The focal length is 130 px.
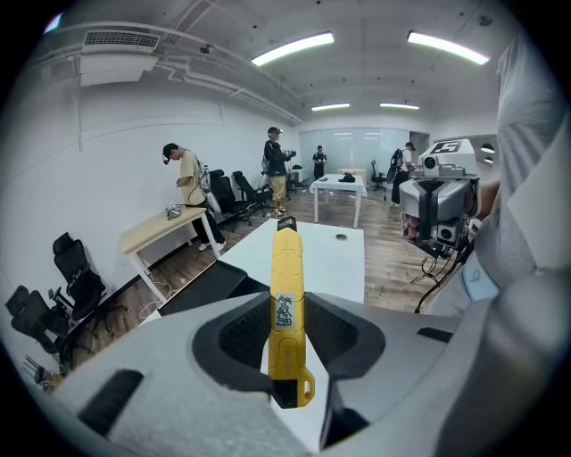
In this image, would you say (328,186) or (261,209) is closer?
(328,186)

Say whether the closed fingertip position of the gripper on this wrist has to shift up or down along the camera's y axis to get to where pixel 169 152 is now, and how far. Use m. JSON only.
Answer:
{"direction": "up", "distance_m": 1.025}

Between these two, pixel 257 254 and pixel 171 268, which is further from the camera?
pixel 171 268

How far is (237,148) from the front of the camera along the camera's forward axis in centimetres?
293.6

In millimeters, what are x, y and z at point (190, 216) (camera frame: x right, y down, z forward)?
(-1074, -123, 1347)

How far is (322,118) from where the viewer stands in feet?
15.08

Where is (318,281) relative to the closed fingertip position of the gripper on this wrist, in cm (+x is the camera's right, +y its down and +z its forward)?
(10.0, 12.6, 31.1)

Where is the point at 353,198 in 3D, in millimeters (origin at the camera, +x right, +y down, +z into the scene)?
(2031, -854, 3710)

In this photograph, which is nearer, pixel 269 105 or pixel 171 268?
pixel 171 268

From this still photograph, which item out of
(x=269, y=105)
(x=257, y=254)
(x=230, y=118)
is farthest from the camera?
(x=269, y=105)

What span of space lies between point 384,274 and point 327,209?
209.1 cm

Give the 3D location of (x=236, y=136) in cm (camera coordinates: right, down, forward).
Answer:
(-117.6, -222.3, 281.7)

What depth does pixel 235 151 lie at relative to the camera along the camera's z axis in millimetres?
2909

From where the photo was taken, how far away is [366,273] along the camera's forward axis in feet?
4.30

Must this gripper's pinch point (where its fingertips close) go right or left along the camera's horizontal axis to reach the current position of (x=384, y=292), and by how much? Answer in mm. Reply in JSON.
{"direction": "right", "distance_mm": 955}

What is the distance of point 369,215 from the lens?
2.56m

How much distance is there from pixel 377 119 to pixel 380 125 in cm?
26.5

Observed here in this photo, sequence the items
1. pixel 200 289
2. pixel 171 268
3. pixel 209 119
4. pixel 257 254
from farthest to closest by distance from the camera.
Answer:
pixel 209 119
pixel 171 268
pixel 257 254
pixel 200 289

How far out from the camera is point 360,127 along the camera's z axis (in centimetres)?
416.1

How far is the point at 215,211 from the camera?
6.656 ft

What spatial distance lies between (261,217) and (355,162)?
178.86 inches

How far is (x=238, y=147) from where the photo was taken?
2.96 m

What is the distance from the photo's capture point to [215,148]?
7.890 ft

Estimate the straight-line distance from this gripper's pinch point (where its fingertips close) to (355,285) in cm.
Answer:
37.4

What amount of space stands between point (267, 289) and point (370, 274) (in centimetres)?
139.9

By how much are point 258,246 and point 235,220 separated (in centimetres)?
266.4

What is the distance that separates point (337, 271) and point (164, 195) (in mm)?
2562
